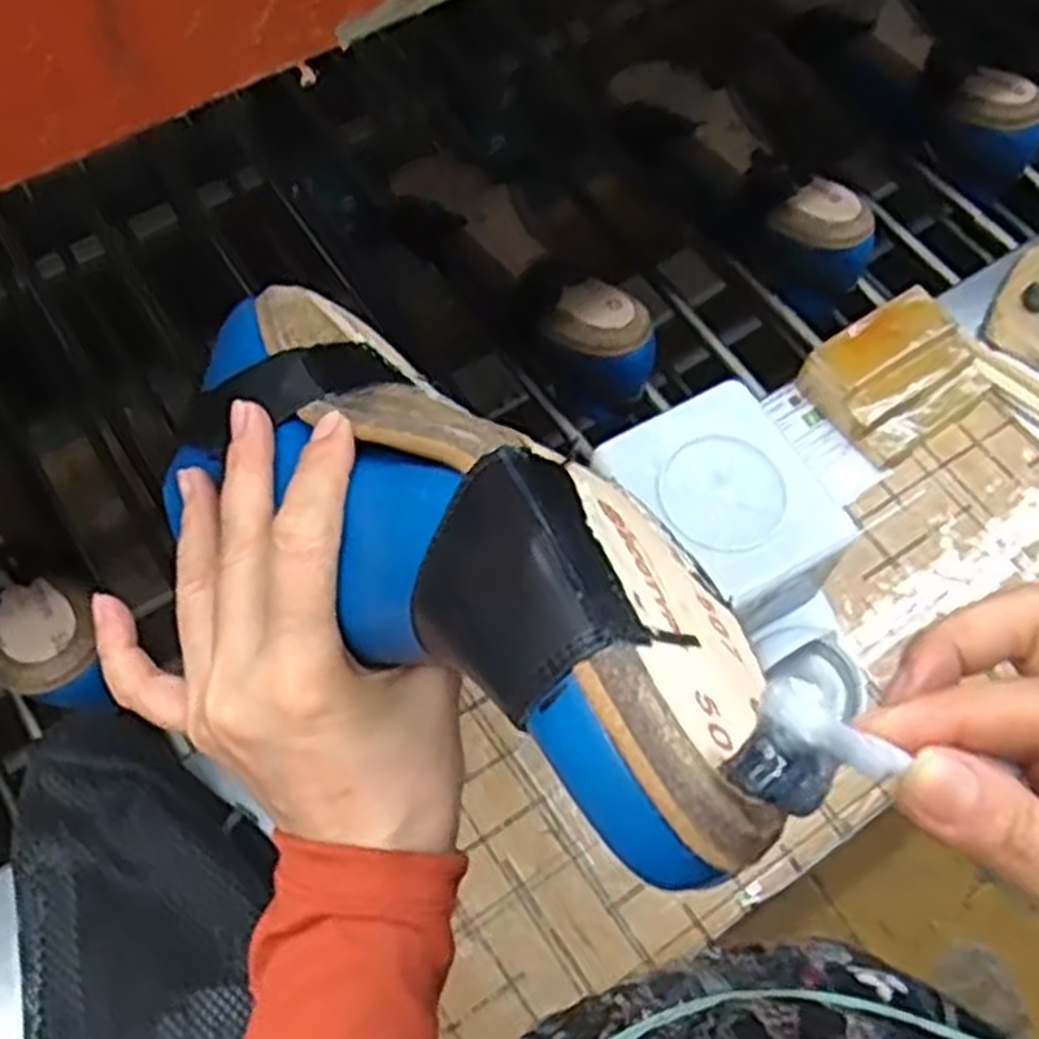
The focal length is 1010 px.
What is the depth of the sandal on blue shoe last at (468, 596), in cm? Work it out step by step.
Opposite edges: (210, 355), (818, 804)
Physical size across the line of sight ≈ 20.4 cm
Apparent size = √((818 - 210)² + (804 - 355)²) = 756 px
Depth = focal length × physical size / apparent size = 1010 × 20.4 / 756 = 27.3 cm
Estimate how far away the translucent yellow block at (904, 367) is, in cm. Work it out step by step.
Opposite edges: (831, 424), (960, 327)
Physical size across the line of sight ≈ 10.1 cm
Apparent size = √((960 - 831)² + (424 - 327)²) = 161 px
Depth = focal length × physical size / apparent size = 1010 × 10.1 / 161 = 63.4 cm
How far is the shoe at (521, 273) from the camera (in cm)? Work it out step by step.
Opposite edges: (396, 172), (644, 395)
Physical size across the line of sight ≈ 23.7 cm
Apparent size = √((644 - 396)² + (395 - 172)²) = 334 px
Depth = focal length × physical size / apparent size = 1010 × 23.7 / 334 = 71.7 cm
